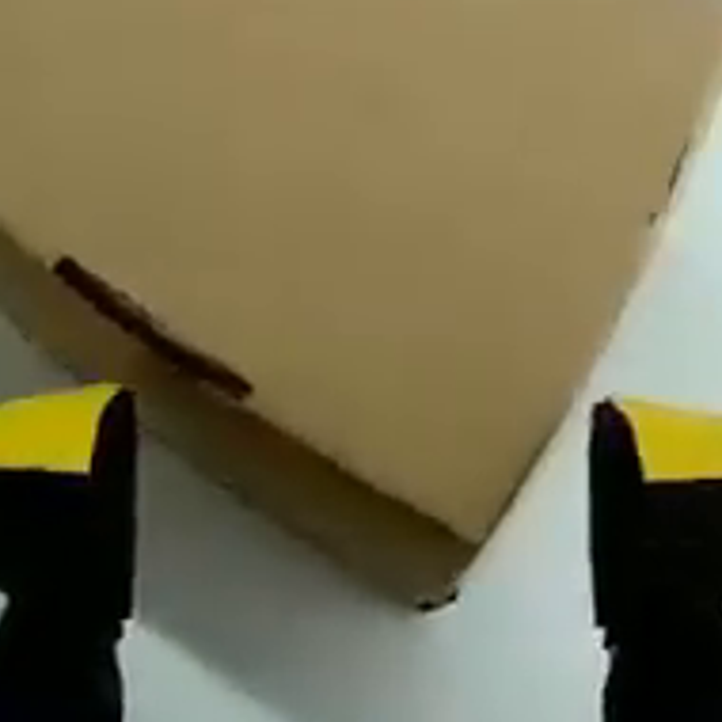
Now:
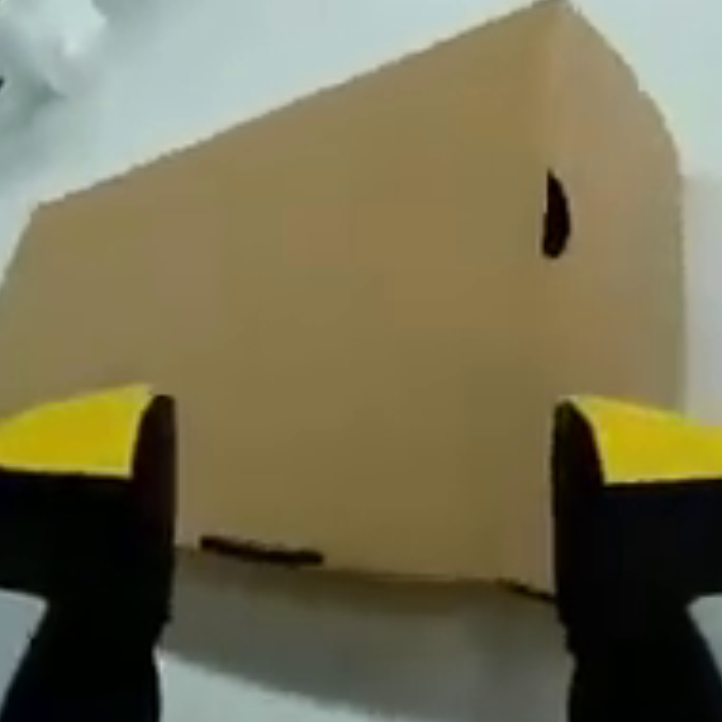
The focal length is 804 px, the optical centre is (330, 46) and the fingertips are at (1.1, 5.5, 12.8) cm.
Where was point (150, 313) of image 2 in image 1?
out of view
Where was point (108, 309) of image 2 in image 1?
out of view
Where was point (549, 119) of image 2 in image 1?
[705, 98]
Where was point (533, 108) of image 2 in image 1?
[701, 77]
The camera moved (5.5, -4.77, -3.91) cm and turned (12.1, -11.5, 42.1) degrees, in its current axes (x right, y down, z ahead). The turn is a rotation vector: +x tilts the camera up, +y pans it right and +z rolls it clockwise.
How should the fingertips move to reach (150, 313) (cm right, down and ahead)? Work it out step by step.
Match in image 1: out of view, so can't triangulate
Depth ≈ 24.3 cm
Right of the camera ≈ -5.8 cm
Down from the camera ≈ 8.6 cm
From the fingertips = (right, down, depth) − fingertips = (-5.8, 8.6, 24.3) − (1.1, 5.5, 12.8) = (-6.9, 3.1, 11.5) cm
Is that point where the fingertips would close? no
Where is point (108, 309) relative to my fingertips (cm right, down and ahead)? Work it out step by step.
Match in image 1: out of view, so can't triangulate
Depth ≈ 26.2 cm
Right of the camera ≈ -7.8 cm
Down from the camera ≈ 9.2 cm
From the fingertips = (right, down, depth) − fingertips = (-7.8, 9.2, 26.2) − (1.1, 5.5, 12.8) = (-8.9, 3.7, 13.4) cm
Is that point where the fingertips would close? no
